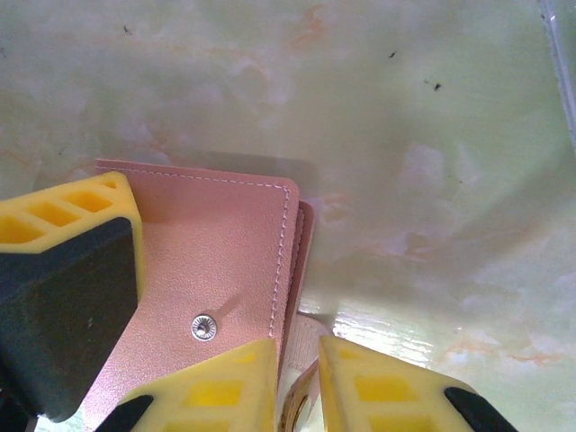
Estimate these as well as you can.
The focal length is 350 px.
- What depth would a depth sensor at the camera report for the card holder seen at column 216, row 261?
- roughly 0.115 metres
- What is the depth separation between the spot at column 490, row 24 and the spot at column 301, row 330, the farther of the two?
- roughly 0.026 metres
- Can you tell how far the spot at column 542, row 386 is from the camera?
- roughly 0.116 metres
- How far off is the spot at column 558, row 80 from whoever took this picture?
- roughly 0.101 metres
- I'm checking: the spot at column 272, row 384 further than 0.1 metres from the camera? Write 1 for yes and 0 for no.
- 0
